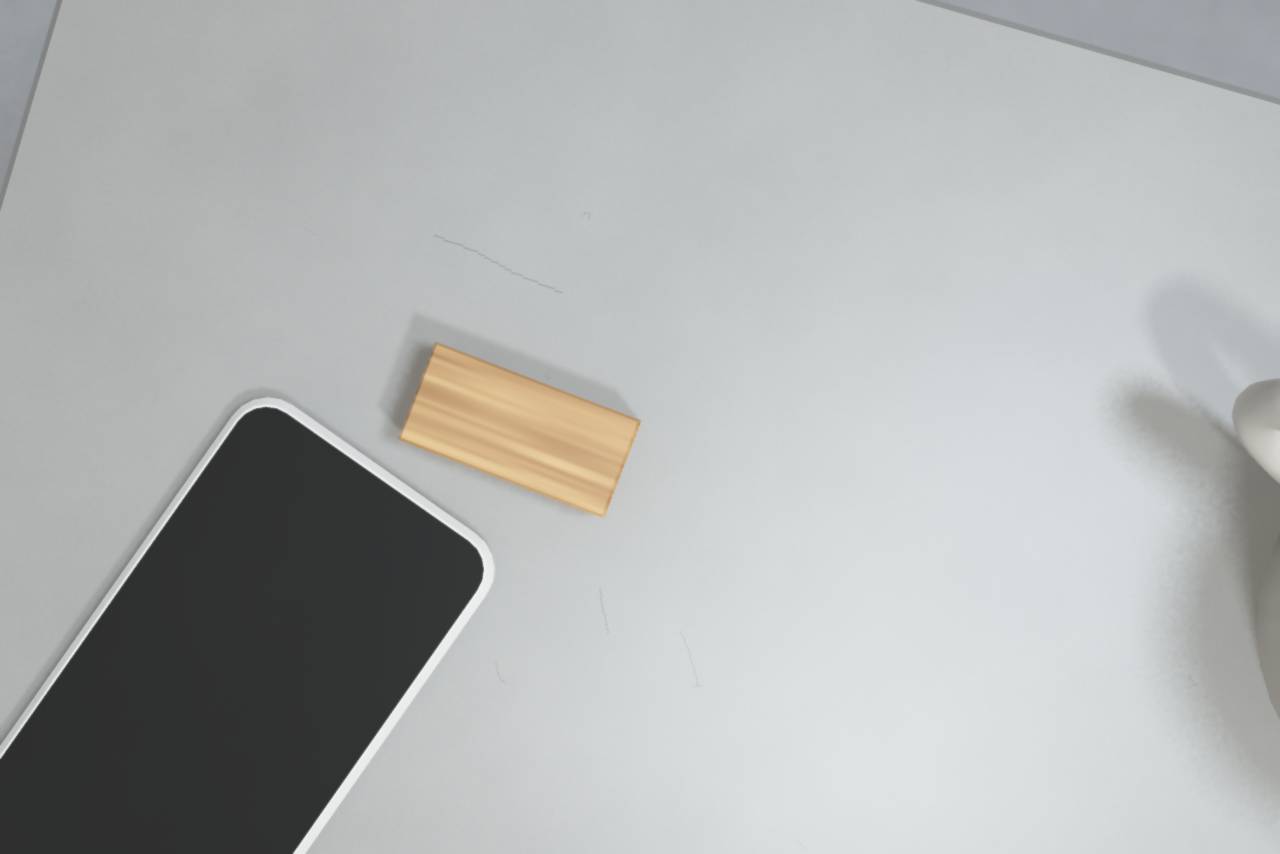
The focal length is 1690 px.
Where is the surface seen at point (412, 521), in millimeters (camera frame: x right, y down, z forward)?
(-50, 21, 368)

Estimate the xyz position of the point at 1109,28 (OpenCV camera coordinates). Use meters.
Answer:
(0.343, -0.291, 1.232)

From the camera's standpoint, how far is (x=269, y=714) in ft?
1.204

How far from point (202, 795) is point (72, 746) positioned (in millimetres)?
30

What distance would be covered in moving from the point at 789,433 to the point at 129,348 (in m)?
0.149

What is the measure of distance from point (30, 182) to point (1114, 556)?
0.840ft

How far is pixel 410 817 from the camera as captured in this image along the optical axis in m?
0.375

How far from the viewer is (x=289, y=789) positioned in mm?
367

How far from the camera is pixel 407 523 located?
0.368 m

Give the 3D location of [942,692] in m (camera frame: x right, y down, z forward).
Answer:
(0.067, 0.059, 0.375)

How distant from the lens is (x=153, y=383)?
376mm

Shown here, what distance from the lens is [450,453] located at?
0.356 metres

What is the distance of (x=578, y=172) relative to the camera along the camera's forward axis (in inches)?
14.84

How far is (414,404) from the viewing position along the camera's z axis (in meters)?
0.356

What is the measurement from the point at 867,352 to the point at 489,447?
0.088 m

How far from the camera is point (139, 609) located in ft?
1.205

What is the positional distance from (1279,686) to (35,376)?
282mm

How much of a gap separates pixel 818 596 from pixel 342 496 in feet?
0.352
